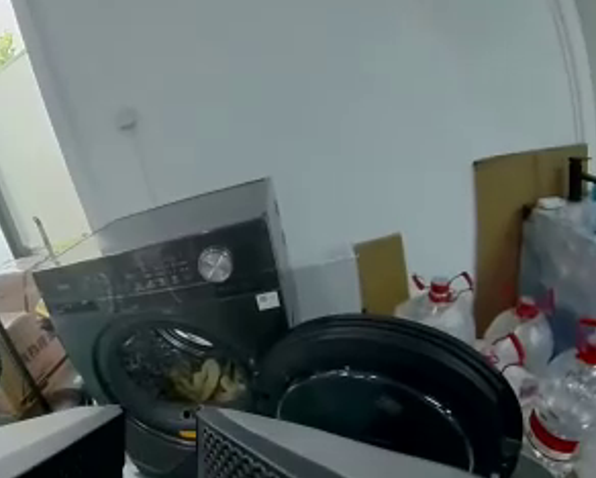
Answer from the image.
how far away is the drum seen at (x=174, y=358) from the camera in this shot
approximately 94.7 cm
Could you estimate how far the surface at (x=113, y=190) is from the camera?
approximately 120.1 cm
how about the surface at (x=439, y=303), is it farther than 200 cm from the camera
no
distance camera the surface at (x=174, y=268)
approximately 54.0 cm
